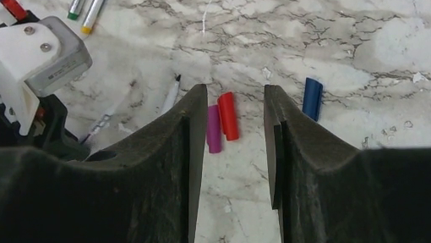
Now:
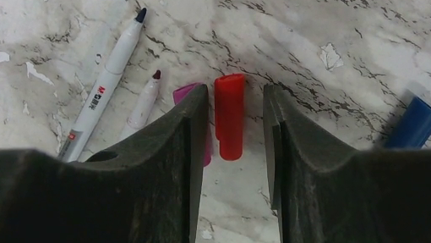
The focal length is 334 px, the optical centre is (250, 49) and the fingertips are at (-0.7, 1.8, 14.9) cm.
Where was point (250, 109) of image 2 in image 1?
[237, 112]
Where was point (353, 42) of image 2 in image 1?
[275, 63]
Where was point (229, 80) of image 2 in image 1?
[222, 96]
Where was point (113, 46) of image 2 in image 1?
[164, 100]
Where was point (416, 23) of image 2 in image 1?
[297, 46]
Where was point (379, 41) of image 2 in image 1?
[286, 59]
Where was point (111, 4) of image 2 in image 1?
[163, 78]
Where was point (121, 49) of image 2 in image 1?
[169, 97]
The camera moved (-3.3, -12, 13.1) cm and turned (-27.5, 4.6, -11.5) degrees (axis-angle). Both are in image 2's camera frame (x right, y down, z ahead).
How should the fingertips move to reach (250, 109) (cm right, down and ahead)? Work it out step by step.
Match in image 1: (237, 112)
Lens distortion: small
Corrected for the turn = (237, 112) rotated by (27.5, -4.6, 11.5) degrees = (213, -58)
Disparity in y = -58 - 109 = -167 px
Pixels from centre = -58 - 49 = -107 px
Depth = (focal length · move down - pixels from centre · move ahead) / disparity = (334 · (-12) - (-107) · 13.1) / (-167) = (-4008 - (-1401.7)) / (-167) = -2606.3 / (-167) = 15.6 cm
Right of the camera = (x - centre x) · depth / focal length = (250 - 250) · 15.6 / 334 = 0.0 cm
Down from the camera = (y - centre y) · depth / focal length = (109 - 49) · 15.6 / 334 = 2.8 cm
Offset = (right, down, depth) - fingertips = (0.0, 2.8, 15.6) - (-0.7, 1.8, 14.9) = (0.7, 1.0, 0.7) cm
Between the fingers? maybe
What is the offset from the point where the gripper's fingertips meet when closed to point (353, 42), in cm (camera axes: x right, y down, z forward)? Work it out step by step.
Match in image 1: (275, 63)
Lens distortion: small
Corrected for the turn = (275, 63) rotated by (27.5, -4.6, 11.5) degrees = (263, -104)
Disparity in y = -104 - 42 = -146 px
Pixels from centre = -104 - 49 = -153 px
Depth = (focal length · move down - pixels from centre · move ahead) / disparity = (334 · (-12) - (-153) · 13.1) / (-146) = (-4008 - (-2004.3)) / (-146) = -2003.7 / (-146) = 13.7 cm
Right of the camera = (x - centre x) · depth / focal length = (353 - 250) · 13.7 / 334 = 4.2 cm
Down from the camera = (y - centre y) · depth / focal length = (42 - 49) · 13.7 / 334 = -0.3 cm
Offset = (right, down, depth) - fingertips = (4.2, -0.3, 13.7) - (-0.7, 1.8, 14.9) = (4.9, -2.1, -1.2) cm
Between the fingers? no
